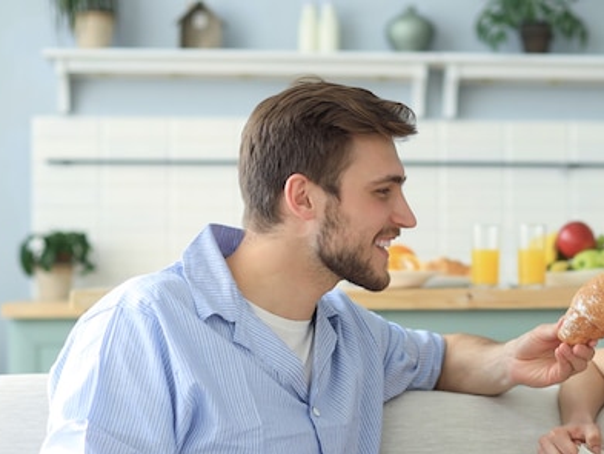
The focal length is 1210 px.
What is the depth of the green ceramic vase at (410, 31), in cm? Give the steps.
Edge pixels: (385, 28), (434, 28)
True size ≈ 22.3 cm
Apparent size = 434 − 385 = 49 px
Distance from the camera = focal length × true size / apparent size = 1210 × 22.3 / 49 = 550.7 cm
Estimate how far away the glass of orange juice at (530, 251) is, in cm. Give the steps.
Edge pixels: (532, 223), (532, 285)
True size ≈ 22.7 cm
Apparent size = 285 − 223 = 62 px
Distance from the camera = focal length × true size / apparent size = 1210 × 22.7 / 62 = 443.0 cm
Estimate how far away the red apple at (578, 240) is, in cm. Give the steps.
Edge pixels: (555, 247), (592, 230)
True size ≈ 15.8 cm
Apparent size = √((592 − 555)² + (247 − 230)²) = 41 px
Distance from the camera = focal length × true size / apparent size = 1210 × 15.8 / 41 = 466.3 cm
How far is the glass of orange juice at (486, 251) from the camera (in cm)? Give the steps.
Edge pixels: (485, 224), (485, 286)
True size ≈ 22.4 cm
Apparent size = 286 − 224 = 62 px
Distance from the camera = focal length × true size / apparent size = 1210 × 22.4 / 62 = 437.2 cm
